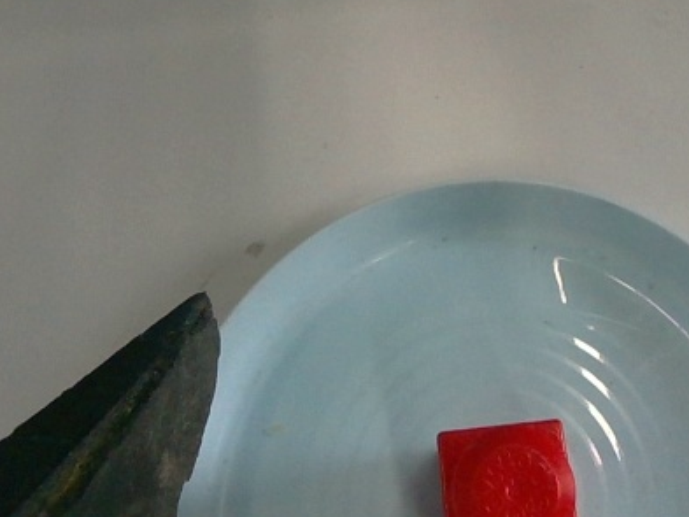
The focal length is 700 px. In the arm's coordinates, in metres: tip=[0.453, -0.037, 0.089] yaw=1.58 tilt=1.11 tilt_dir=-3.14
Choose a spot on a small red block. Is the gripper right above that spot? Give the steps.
Small red block: pixel (512, 495)
Where the gripper would land: (483, 427)
Error right in the image ≈ 0.006 m
Error up in the image ≈ -0.014 m
Image right, in the arm's axes = (cos(yaw), sin(yaw)) = (cos(1.58), sin(1.58)) = (-0.009, 1.000)
Image up, in the arm's axes = (-sin(yaw), cos(yaw)) = (-1.000, -0.009)
Move = error right · image right + error up · image up = 0.006 · (-0.009, 1.000) + (-0.014) · (-1.000, -0.009) = (0.014, 0.006) m
New position = tip + move = (0.453, -0.037) + (0.014, 0.006) = (0.467, -0.031) m
Length of the move = √(0.014² + 0.006²) = 0.015 m
Lined up (within 0.02 m)? 0.015 < 0.02, so yes
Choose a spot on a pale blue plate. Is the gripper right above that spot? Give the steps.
Pale blue plate: pixel (402, 432)
Where the gripper would land: (483, 427)
Error right in the image ≈ -0.021 m
Error up in the image ≈ 0.009 m
Image right, in the arm's axes = (cos(yaw), sin(yaw)) = (cos(1.58), sin(1.58)) = (-0.009, 1.000)
Image up, in the arm's axes = (-sin(yaw), cos(yaw)) = (-1.000, -0.009)
Move = error right · image right + error up · image up = -0.021 · (-0.009, 1.000) + 0.009 · (-1.000, -0.009) = (-0.009, -0.021) m
New position = tip + move = (0.453, -0.037) + (-0.009, -0.021) = (0.444, -0.058) m
Length of the move = √((-0.009)² + (-0.021)²) = 0.023 m
Lined up (within 0.02 m)? 0.023 ≥ 0.02, so no
